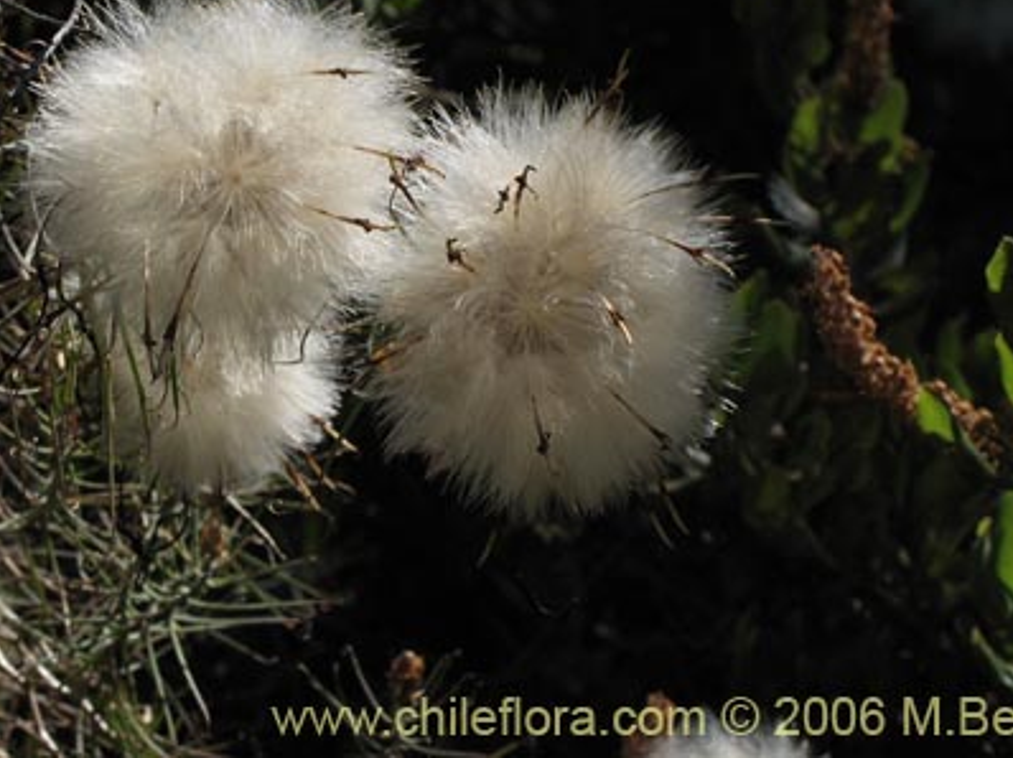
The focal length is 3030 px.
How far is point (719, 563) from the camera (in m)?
0.477
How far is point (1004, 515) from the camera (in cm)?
42.5
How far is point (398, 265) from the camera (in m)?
0.345
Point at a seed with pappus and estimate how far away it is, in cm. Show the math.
Location: (548, 306)
Edge pixels: (538, 515), (563, 103)
Apparent span = √((563 - 538)² + (515 - 103)²) = 413 px
Real span ≈ 4.7 cm
Depth = focal length × real span / apparent span = 3030 × 4.7 / 413 = 34.5 cm
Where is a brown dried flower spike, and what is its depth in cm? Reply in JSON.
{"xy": [866, 31], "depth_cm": 45.5}
